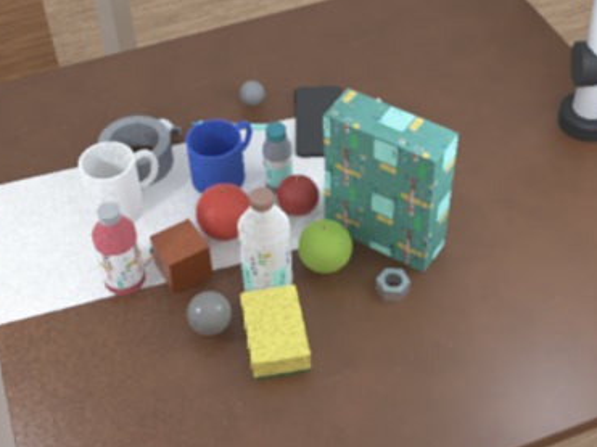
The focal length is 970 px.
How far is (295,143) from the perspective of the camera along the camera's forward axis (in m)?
1.511

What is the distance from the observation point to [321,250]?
1.296 metres

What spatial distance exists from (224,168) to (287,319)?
26.9 centimetres

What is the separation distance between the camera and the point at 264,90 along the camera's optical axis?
1.598 metres

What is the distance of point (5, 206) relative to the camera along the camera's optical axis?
56.62 inches

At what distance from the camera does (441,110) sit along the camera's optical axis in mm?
1556

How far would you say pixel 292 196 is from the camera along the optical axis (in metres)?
1.370

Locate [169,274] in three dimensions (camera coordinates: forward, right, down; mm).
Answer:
(1296, -172, 67)

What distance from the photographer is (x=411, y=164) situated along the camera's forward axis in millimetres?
1204

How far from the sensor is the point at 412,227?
4.216 ft

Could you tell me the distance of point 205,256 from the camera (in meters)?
1.308

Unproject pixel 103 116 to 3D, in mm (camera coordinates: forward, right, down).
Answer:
(1567, -316, -174)

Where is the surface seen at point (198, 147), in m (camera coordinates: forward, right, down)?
(1.453, -0.150, -0.115)
